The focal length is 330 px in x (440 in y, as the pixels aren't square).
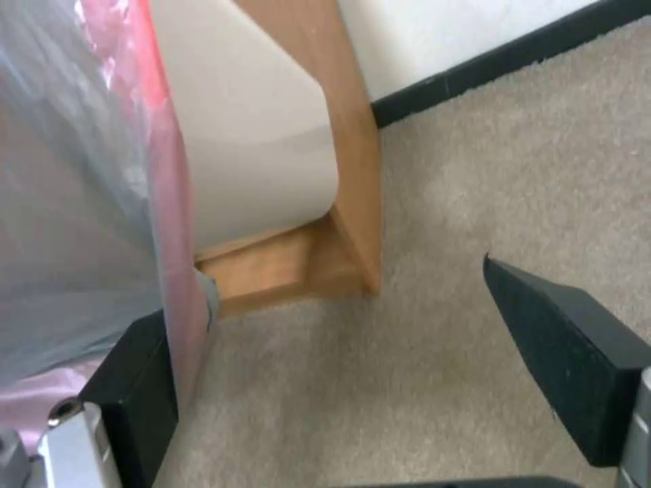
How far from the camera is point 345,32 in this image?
2.035ft

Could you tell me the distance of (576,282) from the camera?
44.2 centimetres

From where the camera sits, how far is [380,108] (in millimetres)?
709

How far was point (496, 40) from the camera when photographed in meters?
0.60

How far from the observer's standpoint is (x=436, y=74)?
25.86 inches

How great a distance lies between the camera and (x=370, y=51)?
644mm

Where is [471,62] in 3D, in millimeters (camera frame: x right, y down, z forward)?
(279, -263, 629)

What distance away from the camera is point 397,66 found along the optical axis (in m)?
0.66

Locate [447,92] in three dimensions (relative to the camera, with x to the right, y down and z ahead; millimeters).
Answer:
(245, -233, 665)

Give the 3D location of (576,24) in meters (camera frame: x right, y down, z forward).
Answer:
(0.431, -0.287, 0.563)

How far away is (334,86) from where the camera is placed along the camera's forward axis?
518mm

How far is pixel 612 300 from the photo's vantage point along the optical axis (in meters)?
0.42
